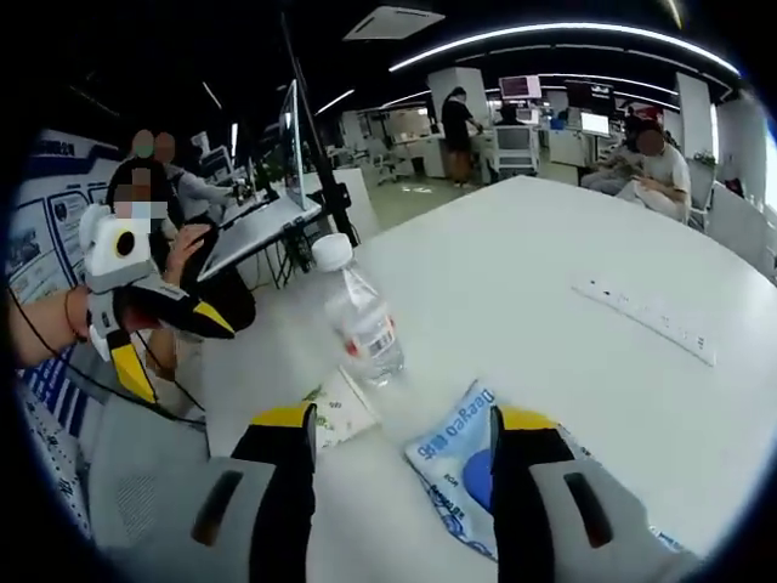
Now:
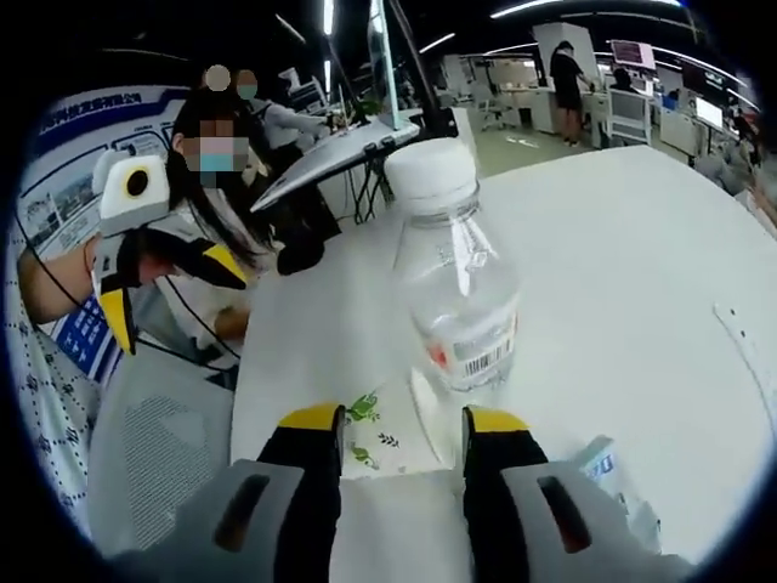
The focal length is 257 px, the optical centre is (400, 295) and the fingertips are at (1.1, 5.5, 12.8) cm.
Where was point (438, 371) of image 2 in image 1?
[352, 360]
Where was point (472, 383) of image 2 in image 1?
[377, 363]
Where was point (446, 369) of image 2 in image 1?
[357, 356]
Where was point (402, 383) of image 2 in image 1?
[336, 371]
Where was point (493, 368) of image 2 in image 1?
[386, 351]
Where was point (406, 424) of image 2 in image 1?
[344, 392]
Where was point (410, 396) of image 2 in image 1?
[343, 377]
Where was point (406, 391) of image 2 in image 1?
[339, 375]
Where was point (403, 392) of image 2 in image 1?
[338, 375]
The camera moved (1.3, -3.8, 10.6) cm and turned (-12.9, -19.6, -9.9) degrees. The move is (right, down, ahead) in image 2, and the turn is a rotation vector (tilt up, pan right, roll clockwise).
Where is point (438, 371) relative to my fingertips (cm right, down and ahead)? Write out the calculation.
Match in image 1: (352, 360)
Lens distortion: small
Without the rotation = (352, 360) rotated by (12.9, 19.6, 9.9) degrees = (436, 299)
Shift in y = 299 - 371 = -72 px
Pixels from centre = 299 - 295 = 4 px
Depth = (focal length × move down - pixels from centre × move ahead) / shift = (257 × (-3.8) - 4 × 10.6) / (-72) = (-976.6 - 42.4) / (-72) = -1019 / (-72) = 14.2 cm
Right of the camera ≈ 2.2 cm
Down from the camera ≈ 4.4 cm
Offset = (right, down, depth) - fingertips = (2.2, 4.4, 14.2) - (1.1, 5.5, 12.8) = (1.1, -1.1, 1.4) cm
Would the fingertips close on that exact spot? maybe
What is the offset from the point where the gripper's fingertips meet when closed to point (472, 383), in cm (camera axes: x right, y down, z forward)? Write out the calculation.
Match in image 1: (377, 363)
Lens distortion: small
Without the rotation = (377, 363) rotated by (12.9, 19.6, 9.9) degrees = (459, 307)
Shift in y = 307 - 383 = -76 px
Pixels from centre = 307 - 295 = 12 px
Depth = (focal length × move down - pixels from centre × move ahead) / shift = (257 × (-3.8) - 12 × 10.6) / (-76) = (-976.6 - 127.2) / (-76) = -1103.8 / (-76) = 14.5 cm
Right of the camera ≈ 4.4 cm
Down from the camera ≈ 5.3 cm
Offset = (right, down, depth) - fingertips = (4.4, 5.3, 14.5) - (1.1, 5.5, 12.8) = (3.3, -0.2, 1.7) cm
Would the fingertips close on that exact spot? no
